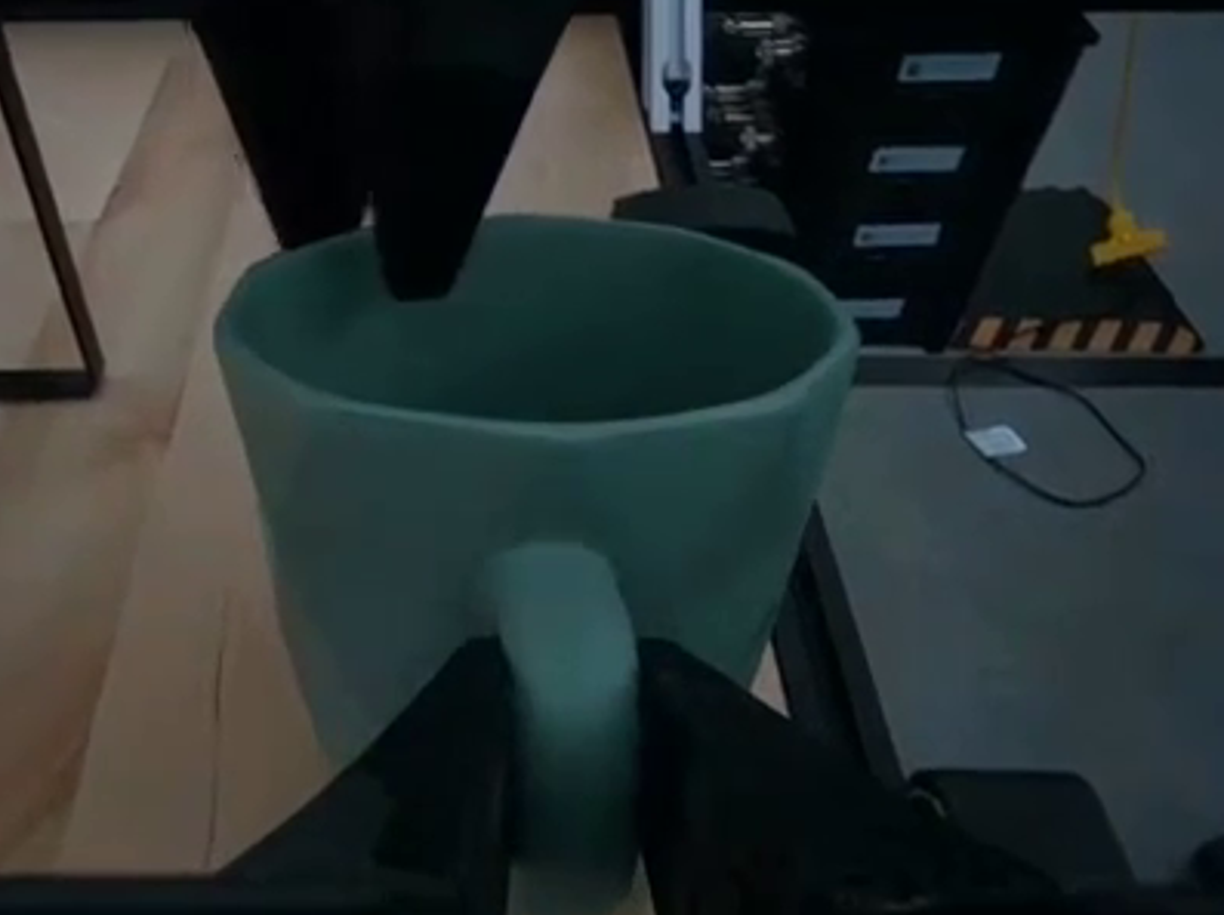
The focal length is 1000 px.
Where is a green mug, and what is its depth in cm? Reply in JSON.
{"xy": [541, 439], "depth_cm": 11.4}
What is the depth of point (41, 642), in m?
0.231
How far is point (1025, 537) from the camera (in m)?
1.332
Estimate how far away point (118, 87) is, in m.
0.408
